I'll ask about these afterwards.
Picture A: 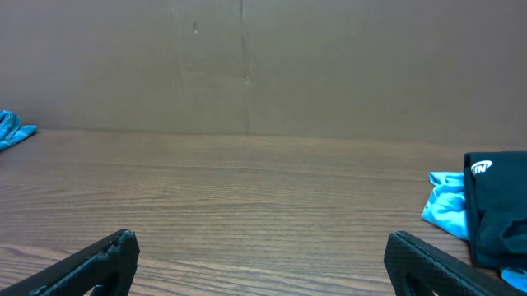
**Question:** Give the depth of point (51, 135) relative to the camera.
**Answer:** approx. 0.676 m

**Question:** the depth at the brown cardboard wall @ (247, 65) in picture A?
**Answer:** approx. 0.572 m

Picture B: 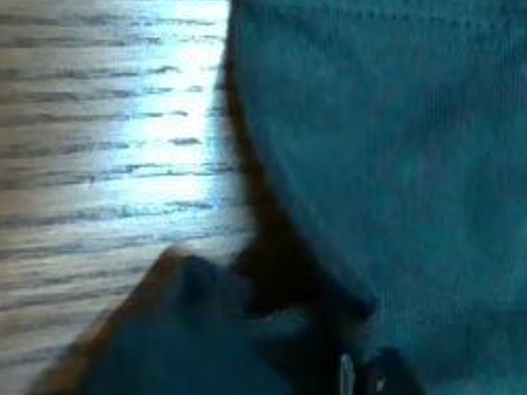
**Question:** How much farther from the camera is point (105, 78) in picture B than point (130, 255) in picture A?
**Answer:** 0.020 m

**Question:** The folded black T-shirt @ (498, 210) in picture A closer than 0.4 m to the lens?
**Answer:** yep

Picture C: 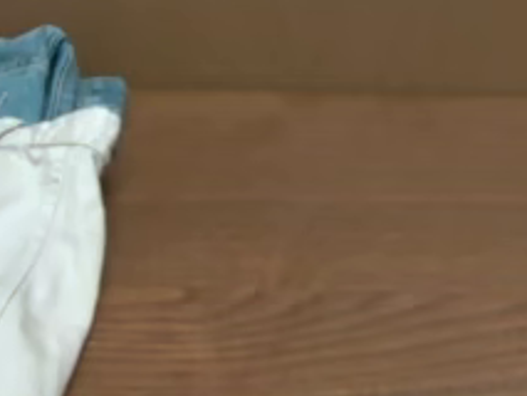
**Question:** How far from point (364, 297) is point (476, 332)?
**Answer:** approx. 0.059 m

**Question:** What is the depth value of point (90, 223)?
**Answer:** approx. 0.429 m

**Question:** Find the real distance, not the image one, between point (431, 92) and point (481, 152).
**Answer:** approx. 0.102 m

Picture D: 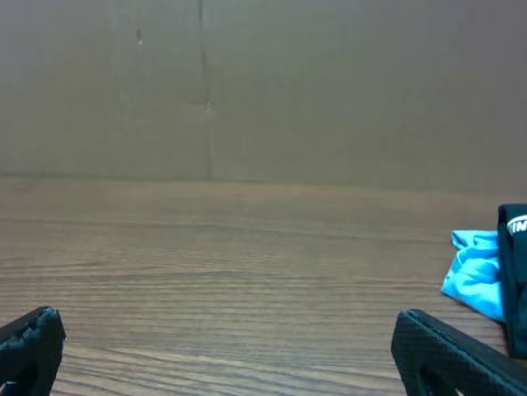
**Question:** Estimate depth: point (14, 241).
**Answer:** approx. 0.450 m

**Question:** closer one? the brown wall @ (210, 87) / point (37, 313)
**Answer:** point (37, 313)

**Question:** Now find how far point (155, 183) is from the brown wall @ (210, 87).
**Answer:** approx. 0.197 m

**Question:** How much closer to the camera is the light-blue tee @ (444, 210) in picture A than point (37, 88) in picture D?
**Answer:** 0.225 m

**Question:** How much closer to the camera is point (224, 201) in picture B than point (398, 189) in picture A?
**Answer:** 0.313 m

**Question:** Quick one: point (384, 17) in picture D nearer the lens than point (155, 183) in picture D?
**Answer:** yep

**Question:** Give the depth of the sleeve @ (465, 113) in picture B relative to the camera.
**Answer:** approx. 0.121 m

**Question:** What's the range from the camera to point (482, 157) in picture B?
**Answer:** approx. 0.123 m

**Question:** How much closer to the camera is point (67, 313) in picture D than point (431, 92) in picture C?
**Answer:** 0.284 m

